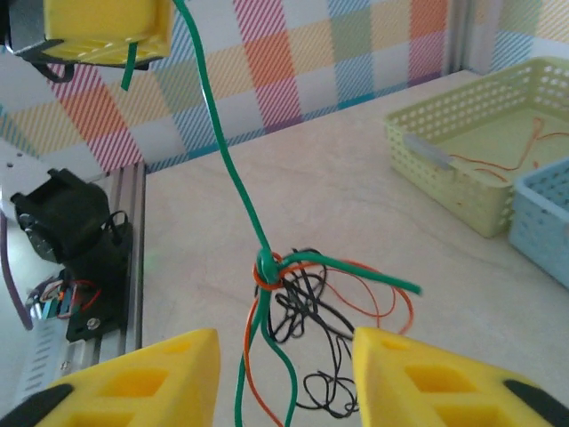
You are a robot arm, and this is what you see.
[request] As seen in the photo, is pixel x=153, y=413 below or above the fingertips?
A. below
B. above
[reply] A
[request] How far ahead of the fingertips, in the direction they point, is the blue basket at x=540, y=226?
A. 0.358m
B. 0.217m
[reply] B
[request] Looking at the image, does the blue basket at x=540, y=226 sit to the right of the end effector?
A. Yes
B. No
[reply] A
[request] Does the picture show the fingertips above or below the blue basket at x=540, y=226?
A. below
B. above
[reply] A
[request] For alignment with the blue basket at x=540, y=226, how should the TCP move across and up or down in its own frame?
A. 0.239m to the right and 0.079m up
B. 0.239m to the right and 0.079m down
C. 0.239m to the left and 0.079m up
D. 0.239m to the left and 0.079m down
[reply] B
